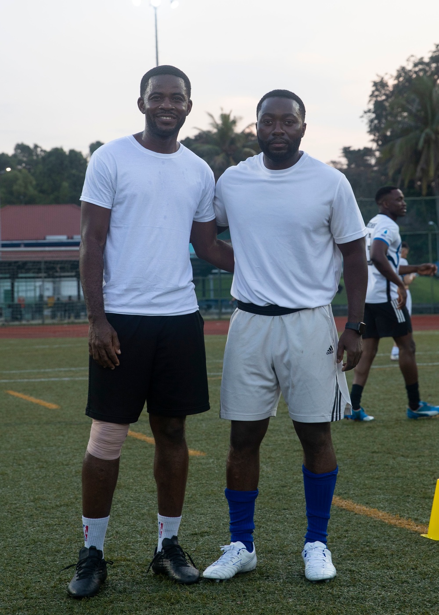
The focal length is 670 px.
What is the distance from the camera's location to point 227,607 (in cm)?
254

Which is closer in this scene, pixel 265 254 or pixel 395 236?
pixel 265 254

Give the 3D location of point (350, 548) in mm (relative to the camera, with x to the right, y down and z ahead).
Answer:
(612, 1123, 3131)

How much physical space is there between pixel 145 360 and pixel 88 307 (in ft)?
1.06

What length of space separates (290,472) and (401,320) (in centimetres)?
234

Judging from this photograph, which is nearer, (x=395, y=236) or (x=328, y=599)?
(x=328, y=599)

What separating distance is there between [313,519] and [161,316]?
3.66 feet

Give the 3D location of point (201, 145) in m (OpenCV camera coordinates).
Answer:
(-1.36, -12.07, 50.06)

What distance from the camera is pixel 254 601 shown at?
2596 millimetres

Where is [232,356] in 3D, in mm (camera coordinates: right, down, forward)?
(58, 221, 3008)

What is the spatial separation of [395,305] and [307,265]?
3516 mm

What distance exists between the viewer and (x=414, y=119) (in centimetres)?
3878

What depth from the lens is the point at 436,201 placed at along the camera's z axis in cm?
2488

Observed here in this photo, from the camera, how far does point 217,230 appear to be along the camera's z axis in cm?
319

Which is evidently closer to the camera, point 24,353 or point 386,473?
point 386,473

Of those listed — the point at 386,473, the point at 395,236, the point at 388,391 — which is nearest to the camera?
the point at 386,473

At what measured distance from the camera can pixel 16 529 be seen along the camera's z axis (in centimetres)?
347

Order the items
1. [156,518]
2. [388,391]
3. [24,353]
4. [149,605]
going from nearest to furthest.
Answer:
1. [149,605]
2. [156,518]
3. [388,391]
4. [24,353]

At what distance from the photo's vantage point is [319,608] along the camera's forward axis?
2504 mm

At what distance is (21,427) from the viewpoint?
6176mm

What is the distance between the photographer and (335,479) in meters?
2.96

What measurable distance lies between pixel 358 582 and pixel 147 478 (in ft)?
6.48

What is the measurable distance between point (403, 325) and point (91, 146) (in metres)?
73.9
